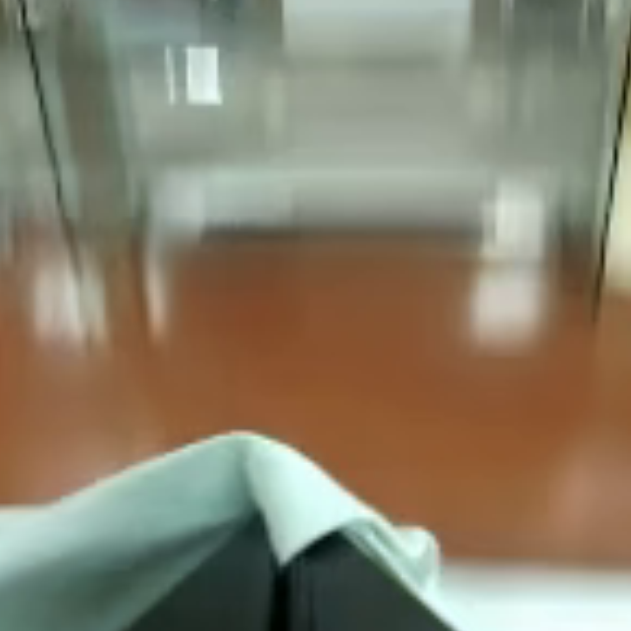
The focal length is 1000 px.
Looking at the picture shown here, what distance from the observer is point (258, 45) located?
124.2 centimetres

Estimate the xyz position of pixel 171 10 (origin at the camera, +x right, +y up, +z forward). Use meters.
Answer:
(-0.174, 0.369, 1.214)

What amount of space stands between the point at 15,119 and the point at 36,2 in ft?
0.49

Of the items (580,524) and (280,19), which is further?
(280,19)

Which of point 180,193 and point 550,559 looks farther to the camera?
point 180,193

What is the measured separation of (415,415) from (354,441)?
7.9cm

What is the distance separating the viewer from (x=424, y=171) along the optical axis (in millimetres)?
1318

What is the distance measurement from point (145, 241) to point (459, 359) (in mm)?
484

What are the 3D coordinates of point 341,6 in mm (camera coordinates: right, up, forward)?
(31, 371, 1213)

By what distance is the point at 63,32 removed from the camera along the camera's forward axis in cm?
121.5

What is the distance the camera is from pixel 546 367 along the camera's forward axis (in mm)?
1114

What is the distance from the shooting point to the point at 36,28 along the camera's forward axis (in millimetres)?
1209

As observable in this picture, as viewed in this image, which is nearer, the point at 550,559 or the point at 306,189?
the point at 550,559

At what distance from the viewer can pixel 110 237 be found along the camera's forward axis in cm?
137.9

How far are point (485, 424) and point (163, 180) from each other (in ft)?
1.83

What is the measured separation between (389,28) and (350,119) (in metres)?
0.12

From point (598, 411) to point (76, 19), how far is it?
0.76m

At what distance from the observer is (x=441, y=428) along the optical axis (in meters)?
1.03

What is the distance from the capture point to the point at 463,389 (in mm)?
1085

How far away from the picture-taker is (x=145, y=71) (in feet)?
4.10

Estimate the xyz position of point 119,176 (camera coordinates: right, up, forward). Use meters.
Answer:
(-0.259, 0.184, 1.315)
